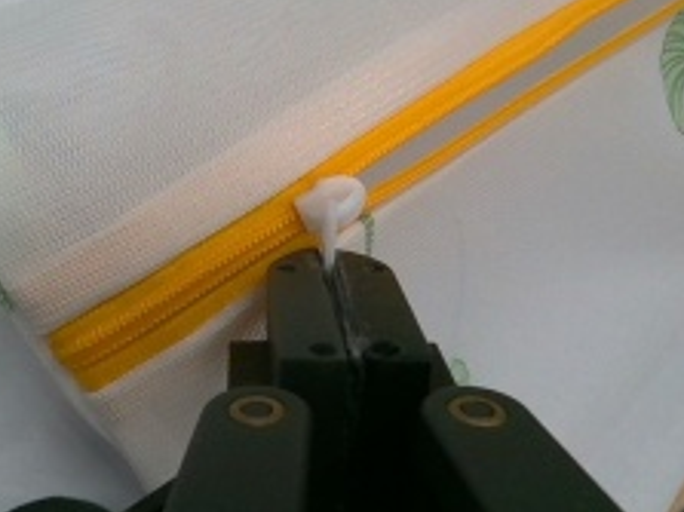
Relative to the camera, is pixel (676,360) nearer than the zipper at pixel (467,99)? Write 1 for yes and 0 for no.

0

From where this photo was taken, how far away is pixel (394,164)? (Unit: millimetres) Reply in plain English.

The camera is separated from pixel (394,164) by 152 millimetres.

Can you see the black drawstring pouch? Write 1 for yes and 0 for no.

0

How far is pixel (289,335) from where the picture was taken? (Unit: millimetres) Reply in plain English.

Pixel (289,335) lies at roughly 86 millimetres from the camera.

